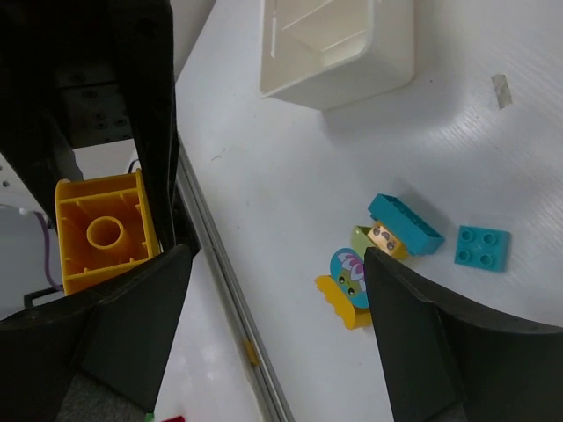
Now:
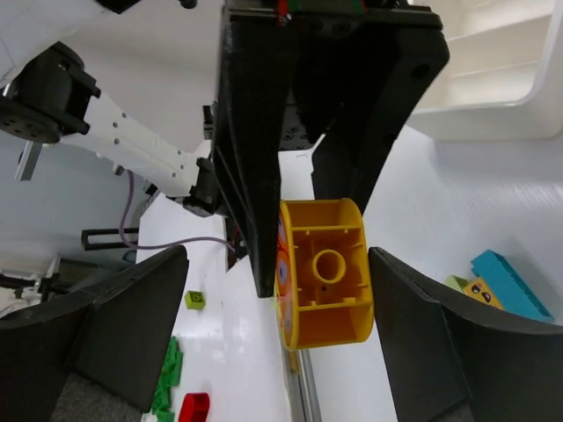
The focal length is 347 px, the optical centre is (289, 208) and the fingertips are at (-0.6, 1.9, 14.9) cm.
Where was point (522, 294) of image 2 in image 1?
[413, 225]
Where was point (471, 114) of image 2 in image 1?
[333, 75]
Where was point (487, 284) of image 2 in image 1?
[385, 224]
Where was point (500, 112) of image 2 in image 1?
[355, 66]
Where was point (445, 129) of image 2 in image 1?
[321, 96]
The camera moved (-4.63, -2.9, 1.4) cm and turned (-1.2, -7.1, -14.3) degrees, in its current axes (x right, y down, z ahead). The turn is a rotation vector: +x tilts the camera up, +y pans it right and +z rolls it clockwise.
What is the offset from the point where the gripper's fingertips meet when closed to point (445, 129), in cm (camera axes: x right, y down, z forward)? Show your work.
In image 1: (321, 96)
Lens distortion: small
Without the rotation = (321, 96) rotated by (1.2, 7.1, 14.3) degrees = (394, 102)
Shift in x = 394 − 445 = -51 px
Pixels from centre = 394 − 289 = 105 px
Depth = (focal length × move right − pixels from centre × move ahead) ÷ shift = (347 × (-4.63) − 105 × 1.4) ÷ (-51) = (-1606.61 − 147) ÷ (-51) = -1753.61 ÷ (-51) = 34.4 cm
Right of the camera ≈ 15.7 cm
Down from the camera ≈ -7.9 cm
Offset = (right, down, depth) − fingertips = (15.7, -7.9, 34.4) − (-0.6, 1.9, 14.9) = (16.3, -9.8, 19.5) cm
Is that point where the fingertips would close? no
